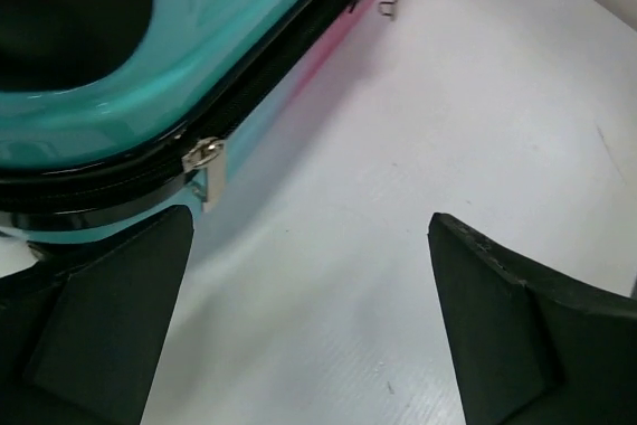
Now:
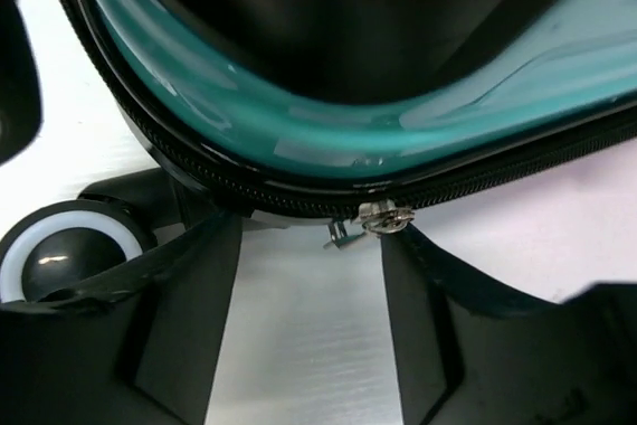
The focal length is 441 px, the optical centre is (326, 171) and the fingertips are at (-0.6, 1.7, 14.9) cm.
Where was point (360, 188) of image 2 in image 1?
[166, 138]
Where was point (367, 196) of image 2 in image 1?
[179, 143]
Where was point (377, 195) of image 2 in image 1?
[186, 138]
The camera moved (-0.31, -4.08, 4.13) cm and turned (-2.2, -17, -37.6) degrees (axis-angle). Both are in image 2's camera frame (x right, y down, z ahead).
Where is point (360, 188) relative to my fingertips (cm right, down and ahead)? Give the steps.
Match in image 1: (166, 138)
Lens distortion: small
Corrected for the turn = (166, 138) rotated by (2.2, 17, 37.6) degrees = (350, 77)
Disparity in y = 77 - 188 = -111 px
Pixels from centre = 77 - 171 = -94 px
Depth = (focal length · move down - pixels from centre · move ahead) / disparity = (441 · (-4.08) - (-94) · 4.13) / (-111) = (-1799.28 - (-388.22)) / (-111) = -1411.06 / (-111) = 12.7 cm
Right of the camera = (x - centre x) · depth / focal length = (360 - 326) · 12.7 / 441 = 1.0 cm
Down from the camera = (y - centre y) · depth / focal length = (188 - 171) · 12.7 / 441 = 0.5 cm
From the fingertips = (right, down, depth) - fingertips = (1.0, 0.5, 12.7) - (-0.6, 1.7, 14.9) = (1.6, -1.2, -2.2) cm
If I closed now, would that point be between the fingertips? no
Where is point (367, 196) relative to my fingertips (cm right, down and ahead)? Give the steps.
Match in image 1: (179, 143)
Lens distortion: small
Corrected for the turn = (179, 143) rotated by (2.2, 17, 37.6) degrees = (356, 88)
Disparity in y = 88 - 196 = -108 px
Pixels from centre = 88 - 171 = -83 px
Depth = (focal length · move down - pixels from centre · move ahead) / disparity = (441 · (-4.08) - (-83) · 4.13) / (-108) = (-1799.28 - (-342.79)) / (-108) = -1456.49 / (-108) = 13.5 cm
Right of the camera = (x - centre x) · depth / focal length = (367 - 326) · 13.5 / 441 = 1.3 cm
Down from the camera = (y - centre y) · depth / focal length = (196 - 171) · 13.5 / 441 = 0.8 cm
From the fingertips = (right, down, depth) - fingertips = (1.3, 0.8, 13.5) - (-0.6, 1.7, 14.9) = (1.9, -0.9, -1.4) cm
If I closed now, would that point be between the fingertips? maybe
